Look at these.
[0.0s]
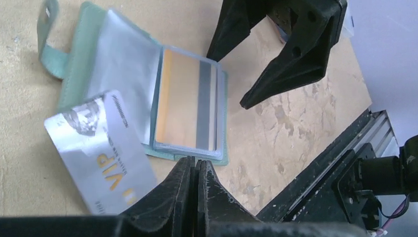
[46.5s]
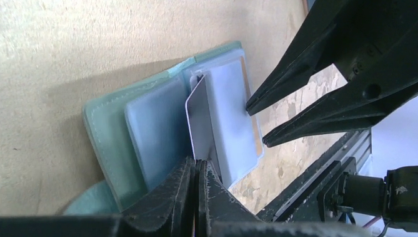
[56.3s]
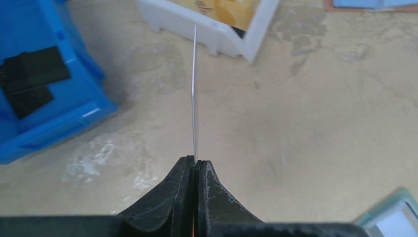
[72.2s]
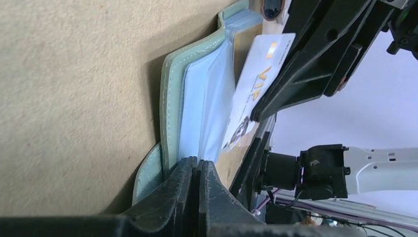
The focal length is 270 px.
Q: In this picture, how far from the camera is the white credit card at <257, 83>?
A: 18.5 cm
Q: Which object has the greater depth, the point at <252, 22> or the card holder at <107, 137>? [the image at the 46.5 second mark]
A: the point at <252, 22>
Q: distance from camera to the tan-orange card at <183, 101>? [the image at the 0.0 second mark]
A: 23.6 cm
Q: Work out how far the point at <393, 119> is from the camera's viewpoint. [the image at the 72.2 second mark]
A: 65.9 cm
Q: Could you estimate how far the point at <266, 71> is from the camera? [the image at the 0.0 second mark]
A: 23.3 cm
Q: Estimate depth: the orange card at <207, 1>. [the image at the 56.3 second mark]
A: 38.9 cm
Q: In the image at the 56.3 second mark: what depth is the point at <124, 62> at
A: 38.2 cm
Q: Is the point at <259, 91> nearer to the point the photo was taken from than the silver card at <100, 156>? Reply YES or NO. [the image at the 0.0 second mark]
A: NO
